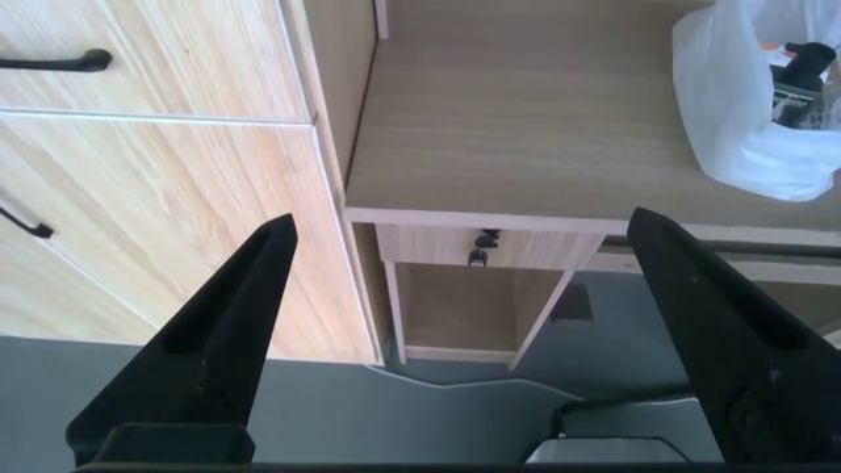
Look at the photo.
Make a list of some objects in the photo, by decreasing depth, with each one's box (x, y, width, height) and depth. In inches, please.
- light wooden cabinet: [0, 219, 156, 125]; 33.1 in
- light wooden cabinet: [346, 0, 495, 365]; 21.6 in
- light wooden cabinet: [0, 114, 373, 247]; 21.4 in
- white plastic bag: [673, 0, 168, 201]; 18.1 in
- light wooden cabinet: [0, 0, 311, 122]; 13.9 in

